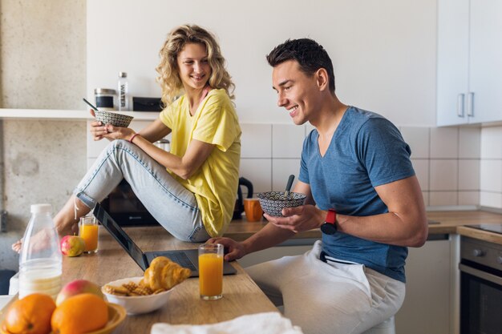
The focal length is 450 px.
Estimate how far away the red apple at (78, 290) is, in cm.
76.7
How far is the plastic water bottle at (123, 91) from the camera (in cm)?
225.8
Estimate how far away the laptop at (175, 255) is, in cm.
113.9
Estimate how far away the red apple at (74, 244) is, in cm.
134.3
